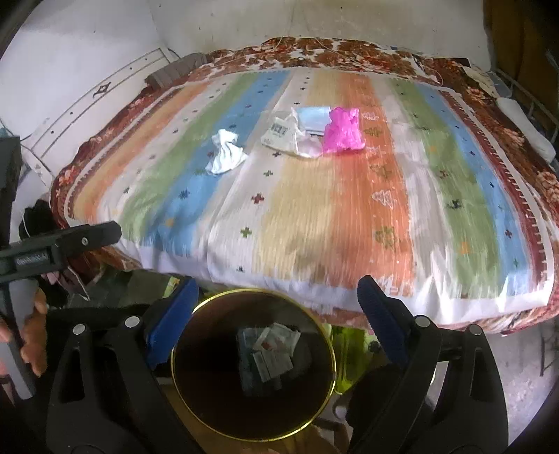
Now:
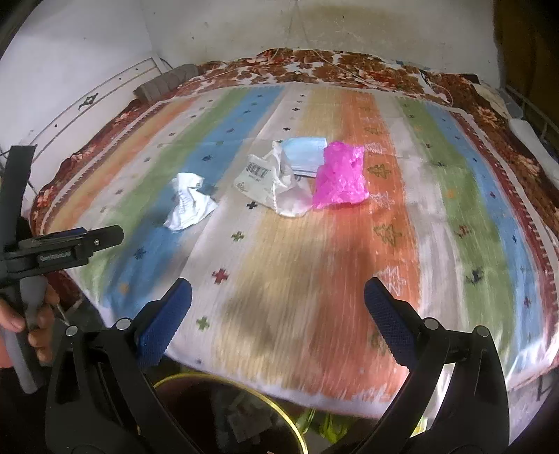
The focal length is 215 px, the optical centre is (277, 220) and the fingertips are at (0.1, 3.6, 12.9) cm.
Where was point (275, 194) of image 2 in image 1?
[296, 141]
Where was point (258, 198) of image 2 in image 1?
[282, 147]
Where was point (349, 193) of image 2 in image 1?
[349, 140]
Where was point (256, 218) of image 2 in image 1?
[281, 162]
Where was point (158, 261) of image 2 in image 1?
[202, 197]
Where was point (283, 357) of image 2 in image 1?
[311, 249]
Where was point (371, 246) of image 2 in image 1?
[369, 177]
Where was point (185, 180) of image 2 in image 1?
[223, 136]
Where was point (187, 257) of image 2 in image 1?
[227, 191]
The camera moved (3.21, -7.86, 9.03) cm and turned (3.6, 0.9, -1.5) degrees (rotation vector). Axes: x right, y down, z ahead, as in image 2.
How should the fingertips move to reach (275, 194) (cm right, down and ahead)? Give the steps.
Same point in image 1: (296, 141)
Lens distortion: too large to triangulate
Estimated depth ≈ 25.7 cm
Right of the camera = (x − centre x) × depth ÷ focal length = (275 − 277) × 25.7 ÷ 215 = -0.2 cm
Down from the camera = (y − centre y) × depth ÷ focal length = (194 − 220) × 25.7 ÷ 215 = -3.1 cm
Offset = (right, down, depth) − fingertips = (-0.2, -3.1, 25.7) − (0.1, 3.6, 12.9) = (-0.3, -6.7, 12.8) cm
If I closed now, would that point be between the fingertips? no
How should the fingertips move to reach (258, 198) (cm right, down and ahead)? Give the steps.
Same point in image 1: (282, 147)
Lens distortion: too large to triangulate
Estimated depth ≈ 29.6 cm
Right of the camera = (x − centre x) × depth ÷ focal length = (258 − 277) × 29.6 ÷ 215 = -2.6 cm
Down from the camera = (y − centre y) × depth ÷ focal length = (198 − 220) × 29.6 ÷ 215 = -3.0 cm
Offset = (right, down, depth) − fingertips = (-2.6, -3.0, 29.6) − (0.1, 3.6, 12.9) = (-2.7, -6.6, 16.7) cm
If I closed now, would that point be between the fingertips? no
